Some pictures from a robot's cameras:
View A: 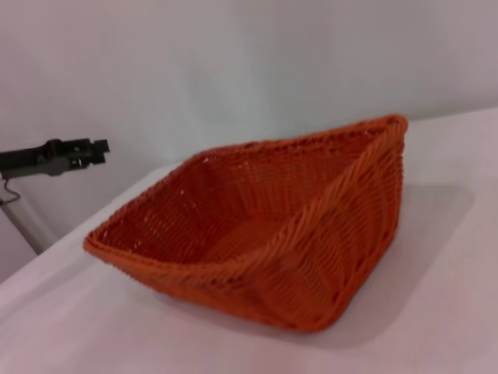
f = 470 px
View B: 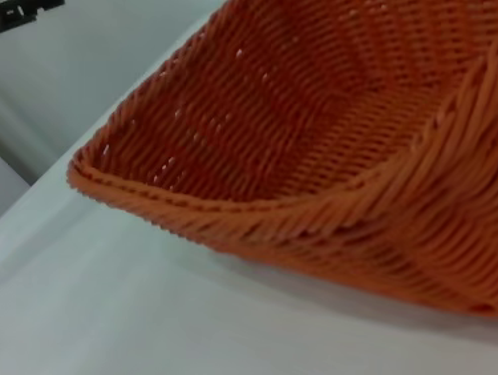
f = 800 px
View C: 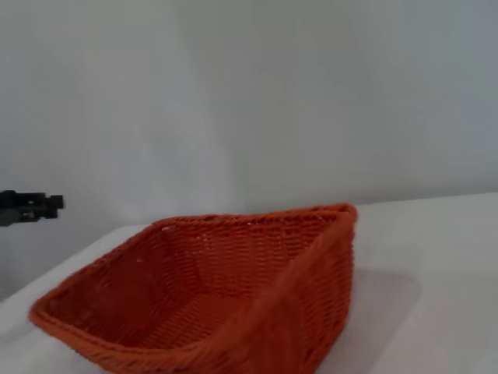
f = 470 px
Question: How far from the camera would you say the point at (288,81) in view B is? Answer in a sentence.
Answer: Its depth is about 46.6 cm.

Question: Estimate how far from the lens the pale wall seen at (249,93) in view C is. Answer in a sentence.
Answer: It's 65.3 cm away.

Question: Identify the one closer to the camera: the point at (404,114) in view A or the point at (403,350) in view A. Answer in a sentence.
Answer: It looks like the point at (403,350) in view A is nearer.

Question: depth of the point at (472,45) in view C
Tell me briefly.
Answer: 47.9 cm, roughly.

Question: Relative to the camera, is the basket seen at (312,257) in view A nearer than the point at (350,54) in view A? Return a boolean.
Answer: true

